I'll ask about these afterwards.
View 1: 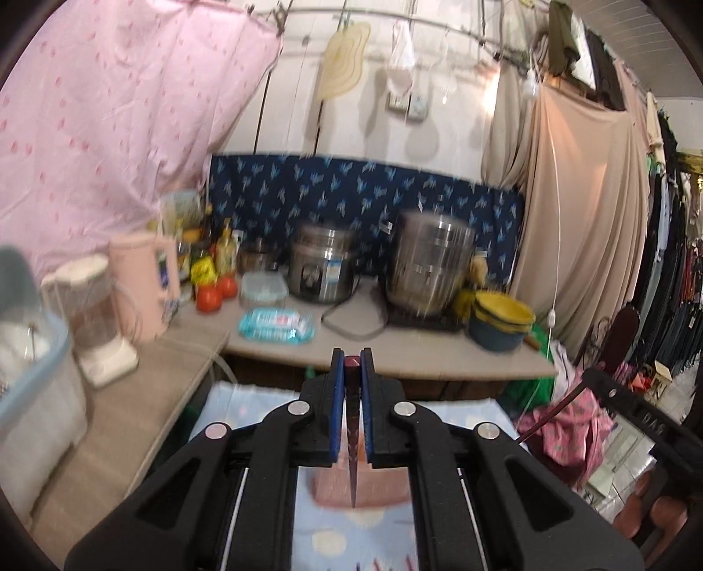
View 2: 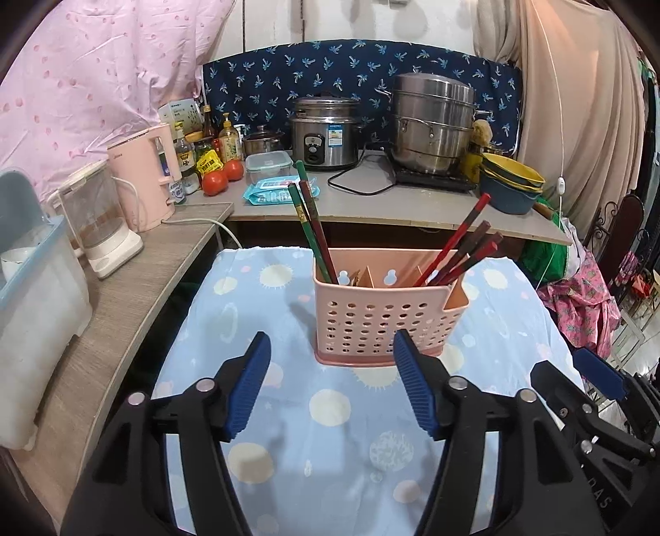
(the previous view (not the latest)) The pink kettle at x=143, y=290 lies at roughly 0.487 m from the camera.
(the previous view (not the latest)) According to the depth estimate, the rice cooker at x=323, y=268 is 0.885 m from the camera.
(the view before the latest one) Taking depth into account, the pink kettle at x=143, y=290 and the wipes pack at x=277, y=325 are 0.364 m apart.
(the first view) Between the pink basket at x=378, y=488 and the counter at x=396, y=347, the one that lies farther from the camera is the counter.
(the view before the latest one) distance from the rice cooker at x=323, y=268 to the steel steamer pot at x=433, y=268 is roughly 0.353 m
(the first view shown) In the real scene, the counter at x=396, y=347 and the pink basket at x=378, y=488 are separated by 0.486 m, point to point.
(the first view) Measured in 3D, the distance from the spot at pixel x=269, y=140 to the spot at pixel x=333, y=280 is 0.748 m.
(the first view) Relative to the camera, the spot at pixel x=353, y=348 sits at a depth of 0.733 m.
